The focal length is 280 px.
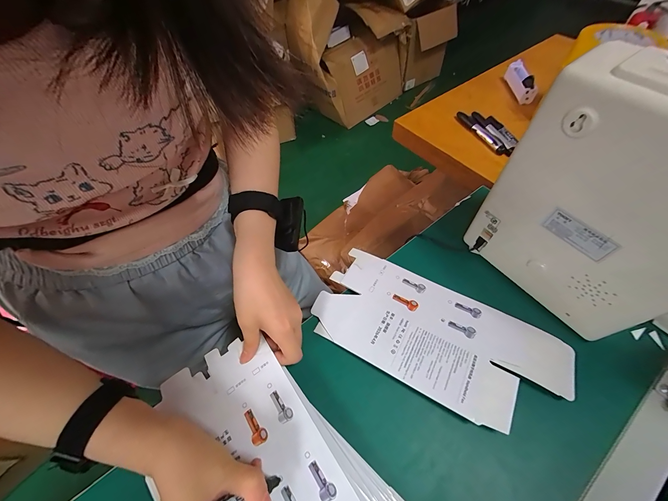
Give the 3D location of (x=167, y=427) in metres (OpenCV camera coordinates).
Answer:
(-0.142, 0.152, 0.240)

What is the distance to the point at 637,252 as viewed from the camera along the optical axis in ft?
0.88

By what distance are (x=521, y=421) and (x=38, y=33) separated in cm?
44.3

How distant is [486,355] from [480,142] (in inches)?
15.40

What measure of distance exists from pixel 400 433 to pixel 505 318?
7.26 inches

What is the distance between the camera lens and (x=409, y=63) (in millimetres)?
1846

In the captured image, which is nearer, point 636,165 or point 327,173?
point 636,165

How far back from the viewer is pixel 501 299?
1.161 ft

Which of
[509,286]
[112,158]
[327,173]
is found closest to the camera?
[112,158]

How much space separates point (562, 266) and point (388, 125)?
5.557ft

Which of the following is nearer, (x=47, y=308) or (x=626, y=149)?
(x=626, y=149)

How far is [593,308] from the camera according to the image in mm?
295

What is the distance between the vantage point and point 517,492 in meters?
0.26

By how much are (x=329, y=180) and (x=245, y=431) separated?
1.77 meters

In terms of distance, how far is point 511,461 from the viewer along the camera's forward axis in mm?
275

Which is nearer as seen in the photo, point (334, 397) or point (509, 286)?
point (334, 397)

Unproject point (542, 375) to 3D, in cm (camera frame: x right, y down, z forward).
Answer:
(21.9, 13.1, 29.5)

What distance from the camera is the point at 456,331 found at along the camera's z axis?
331mm

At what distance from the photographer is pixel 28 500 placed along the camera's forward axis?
796 millimetres

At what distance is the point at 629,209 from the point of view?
9.79 inches

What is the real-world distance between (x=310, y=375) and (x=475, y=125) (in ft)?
1.70

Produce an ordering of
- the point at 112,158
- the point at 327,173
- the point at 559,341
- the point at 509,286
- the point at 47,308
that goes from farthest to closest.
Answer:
the point at 327,173
the point at 509,286
the point at 559,341
the point at 47,308
the point at 112,158

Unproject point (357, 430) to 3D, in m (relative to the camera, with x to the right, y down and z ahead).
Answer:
(0.025, 0.191, 0.298)
